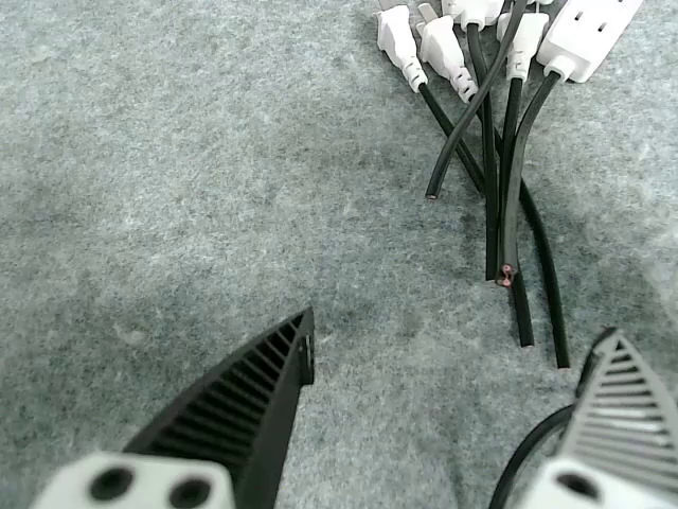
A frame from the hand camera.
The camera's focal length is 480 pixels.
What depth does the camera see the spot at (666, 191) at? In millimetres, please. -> 209 mm
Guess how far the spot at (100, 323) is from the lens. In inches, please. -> 7.5 in
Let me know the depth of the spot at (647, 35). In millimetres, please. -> 240 mm
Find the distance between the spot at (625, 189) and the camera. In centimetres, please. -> 21.0 cm
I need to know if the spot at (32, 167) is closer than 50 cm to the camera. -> yes
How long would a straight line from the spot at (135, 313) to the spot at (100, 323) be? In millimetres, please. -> 14 mm
